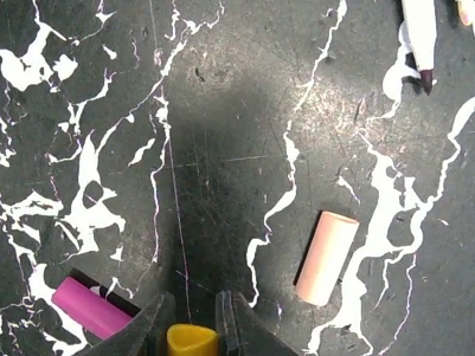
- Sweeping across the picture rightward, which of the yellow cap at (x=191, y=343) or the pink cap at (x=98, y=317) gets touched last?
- The yellow cap
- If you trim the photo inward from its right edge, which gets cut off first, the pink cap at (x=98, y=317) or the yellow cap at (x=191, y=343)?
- The yellow cap
